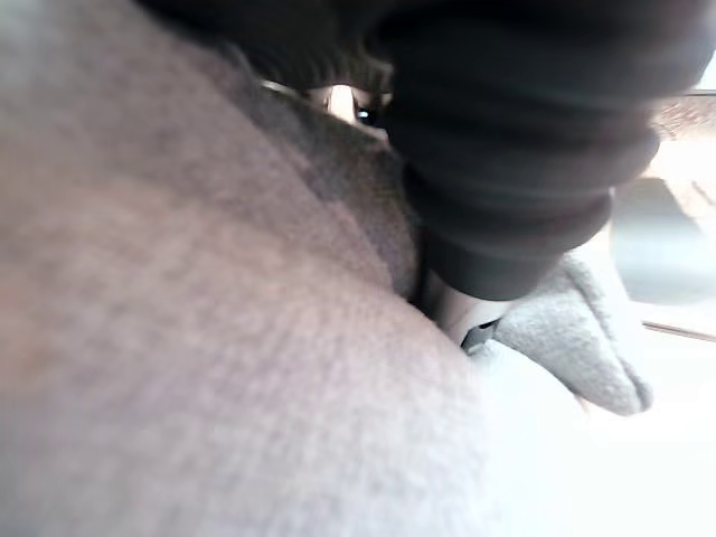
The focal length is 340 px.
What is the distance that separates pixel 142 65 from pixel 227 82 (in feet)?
0.09

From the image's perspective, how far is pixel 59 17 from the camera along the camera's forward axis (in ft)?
0.12

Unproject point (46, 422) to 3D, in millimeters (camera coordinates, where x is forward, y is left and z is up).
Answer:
(30, 29, -13)

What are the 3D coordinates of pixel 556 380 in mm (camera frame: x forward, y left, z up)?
(79, -44, -24)

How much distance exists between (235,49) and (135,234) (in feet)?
0.17

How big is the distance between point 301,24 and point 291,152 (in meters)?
0.03

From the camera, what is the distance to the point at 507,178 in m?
0.05

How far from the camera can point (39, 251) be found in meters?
0.03

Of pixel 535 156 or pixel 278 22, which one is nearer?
pixel 535 156

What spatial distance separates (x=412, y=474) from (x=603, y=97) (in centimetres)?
5.3

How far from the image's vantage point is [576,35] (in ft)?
0.11

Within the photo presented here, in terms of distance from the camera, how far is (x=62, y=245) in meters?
0.03

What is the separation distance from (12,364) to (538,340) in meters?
0.09

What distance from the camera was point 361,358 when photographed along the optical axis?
5.2 cm

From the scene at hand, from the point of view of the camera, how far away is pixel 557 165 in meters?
0.05

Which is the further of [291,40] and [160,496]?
[291,40]

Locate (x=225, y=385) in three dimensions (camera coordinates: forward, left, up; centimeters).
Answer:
(3.9, 1.6, -1.3)

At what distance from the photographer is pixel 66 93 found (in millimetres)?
37

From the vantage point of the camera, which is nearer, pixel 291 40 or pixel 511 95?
pixel 511 95

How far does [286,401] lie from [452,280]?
0.130 feet

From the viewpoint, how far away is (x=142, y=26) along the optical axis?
4.4 cm
